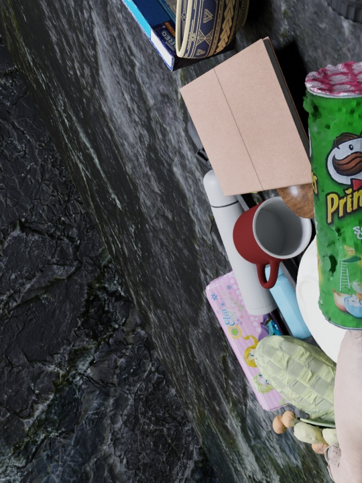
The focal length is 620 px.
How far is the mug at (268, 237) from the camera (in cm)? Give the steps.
Edge pixels: (310, 219), (258, 279)
True span parallel to the image plane ≈ 9.5 cm
Span in the image = √((310 − 258)² + (279 − 219)²) = 79 px
Depth = focal length × true span ÷ span in the image = 620 × 9.5 ÷ 79 = 74.6 cm
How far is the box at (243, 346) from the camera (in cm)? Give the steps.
Edge pixels: (222, 275), (285, 405)
True span parallel to the image plane ≈ 23.7 cm
Span in the image = √((285 − 222)² + (405 − 275)²) = 144 px
Depth = focal length × true span ÷ span in the image = 620 × 23.7 ÷ 144 = 102.0 cm
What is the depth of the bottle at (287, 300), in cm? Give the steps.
Edge pixels: (278, 270), (310, 336)
True span parallel to the image plane ≈ 9.9 cm
Span in the image = √((310 − 278)² + (336 − 270)²) = 73 px
Depth = focal length × true span ÷ span in the image = 620 × 9.9 ÷ 73 = 84.1 cm
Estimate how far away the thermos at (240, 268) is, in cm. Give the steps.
Edge pixels: (213, 170), (263, 315)
True span parallel to the image plane ≈ 21.9 cm
Span in the image = √((263 − 213)² + (315 − 170)²) = 153 px
Depth = focal length × true span ÷ span in the image = 620 × 21.9 ÷ 153 = 88.7 cm
